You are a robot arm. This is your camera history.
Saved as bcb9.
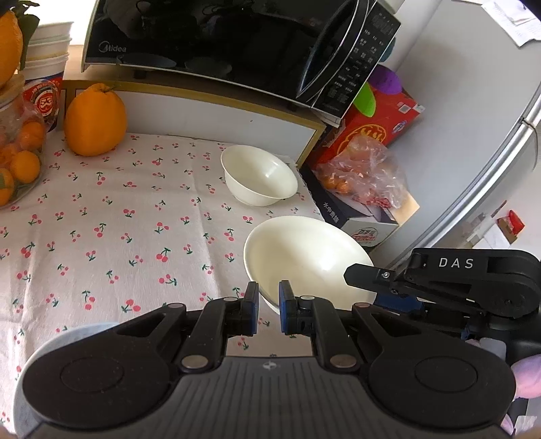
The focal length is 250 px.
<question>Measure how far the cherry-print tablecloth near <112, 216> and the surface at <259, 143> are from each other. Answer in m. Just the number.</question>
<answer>0.315</answer>
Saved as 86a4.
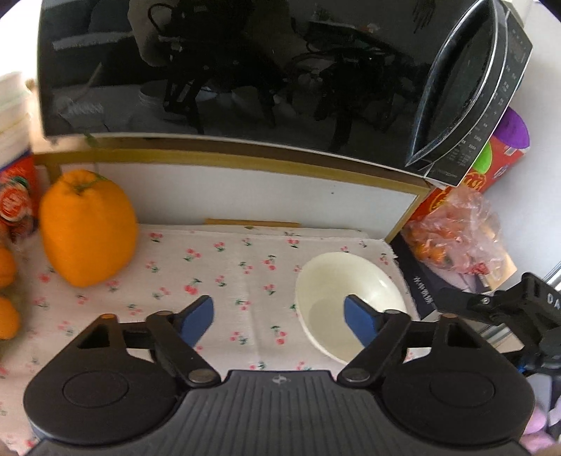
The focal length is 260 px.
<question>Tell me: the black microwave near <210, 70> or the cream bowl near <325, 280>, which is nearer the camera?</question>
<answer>black microwave</answer>
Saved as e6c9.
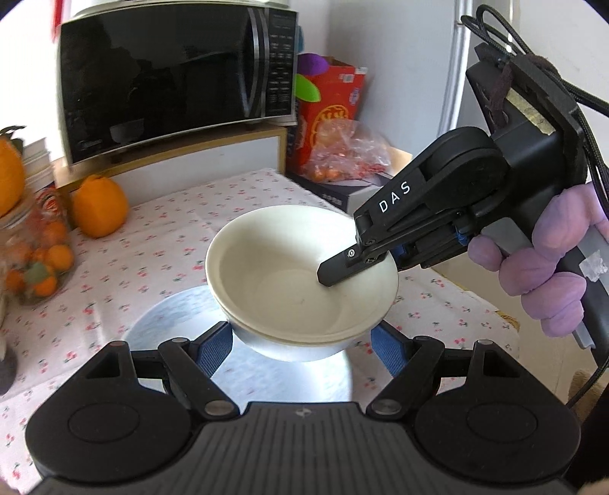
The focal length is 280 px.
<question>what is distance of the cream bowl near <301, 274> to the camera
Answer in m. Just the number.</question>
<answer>0.188</answer>
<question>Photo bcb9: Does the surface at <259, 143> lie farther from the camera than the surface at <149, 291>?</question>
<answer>Yes</answer>
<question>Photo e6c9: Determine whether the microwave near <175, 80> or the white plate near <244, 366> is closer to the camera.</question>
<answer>white plate</answer>
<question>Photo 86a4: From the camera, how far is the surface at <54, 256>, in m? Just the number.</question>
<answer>0.144</answer>
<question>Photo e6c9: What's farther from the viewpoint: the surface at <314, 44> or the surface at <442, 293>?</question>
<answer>surface at <314, 44></answer>
